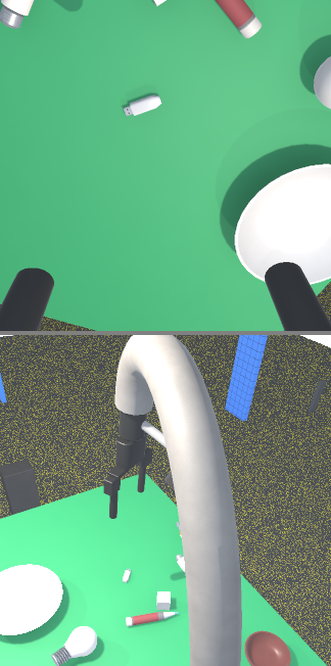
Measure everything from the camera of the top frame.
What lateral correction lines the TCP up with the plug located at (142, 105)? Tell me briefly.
1.3 cm to the left.
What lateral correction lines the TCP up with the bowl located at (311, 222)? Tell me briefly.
17.7 cm to the right.
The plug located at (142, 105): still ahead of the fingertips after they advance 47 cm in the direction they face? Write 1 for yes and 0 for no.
0
